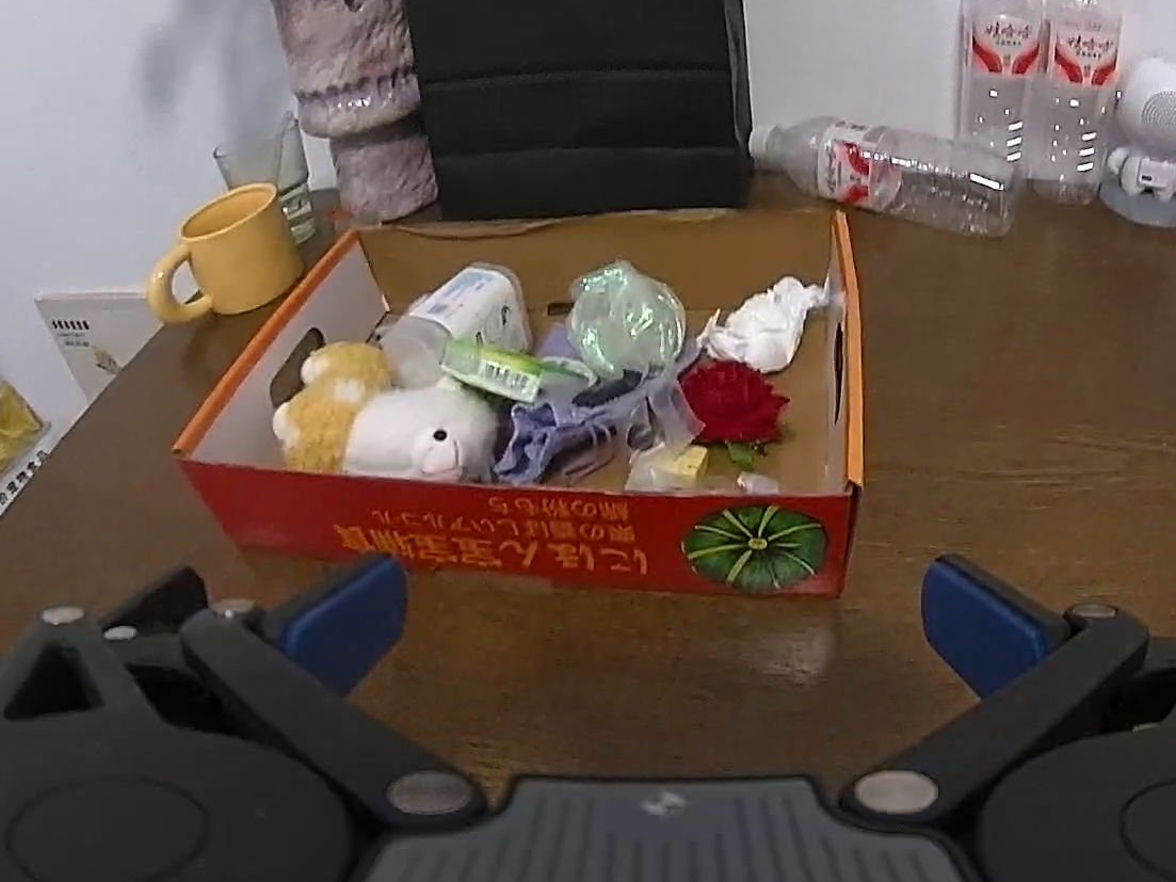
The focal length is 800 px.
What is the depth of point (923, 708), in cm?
28.5
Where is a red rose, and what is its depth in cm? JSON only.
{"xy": [733, 404], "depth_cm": 39.6}
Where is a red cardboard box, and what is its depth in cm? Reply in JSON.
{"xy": [579, 534], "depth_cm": 32.2}
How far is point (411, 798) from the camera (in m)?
0.054
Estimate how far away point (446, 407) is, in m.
0.391
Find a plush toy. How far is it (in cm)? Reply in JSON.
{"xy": [342, 375], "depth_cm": 40.4}
